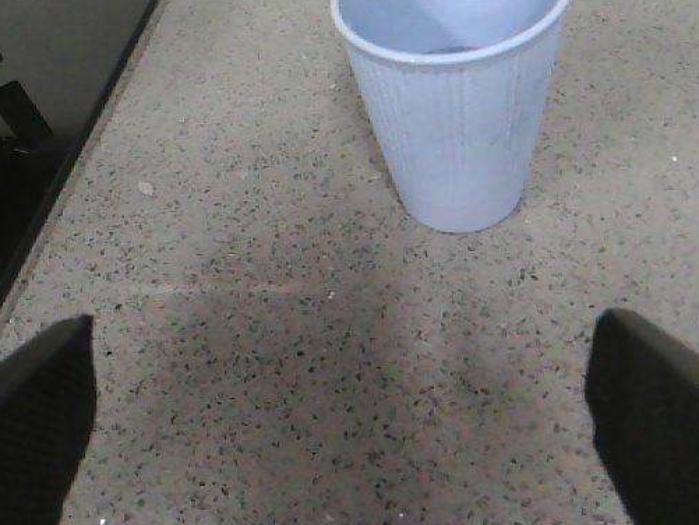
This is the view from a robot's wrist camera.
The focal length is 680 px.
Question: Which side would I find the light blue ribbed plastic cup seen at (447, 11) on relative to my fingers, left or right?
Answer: right

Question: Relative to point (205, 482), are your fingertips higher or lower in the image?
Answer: higher

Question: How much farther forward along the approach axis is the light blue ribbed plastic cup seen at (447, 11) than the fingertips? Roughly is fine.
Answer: 19 centimeters

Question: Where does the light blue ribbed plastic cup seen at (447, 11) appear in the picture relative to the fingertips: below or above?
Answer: above

